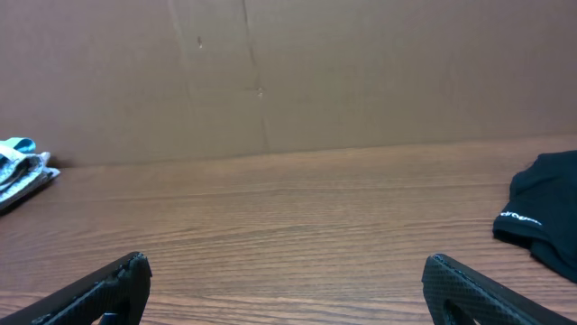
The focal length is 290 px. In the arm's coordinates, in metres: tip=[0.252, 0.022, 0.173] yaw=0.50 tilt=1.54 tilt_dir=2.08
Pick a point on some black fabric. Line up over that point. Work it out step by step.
Black fabric: pixel (535, 222)
Spot straight below the gripper: below the image
Gap right in the image ≈ 0.262 m
Gap up in the image ≈ 0.199 m
Image right, in the arm's axes = (cos(yaw), sin(yaw)) = (cos(0.50), sin(0.50)) = (0.878, 0.479)
Image up, in the arm's axes = (-sin(yaw), cos(yaw)) = (-0.479, 0.878)
Move = gap right × image right + gap up × image up = 0.262 × (0.878, 0.479) + 0.199 × (-0.479, 0.878) = (0.135, 0.300) m
New position = tip + move = (0.252, 0.022) + (0.135, 0.300) = (0.387, 0.322) m
Distance to move = √(0.135² + 0.300²) = 0.329 m
Lined up before moving (within 0.02 m)? 0.329 ≥ 0.02, so no
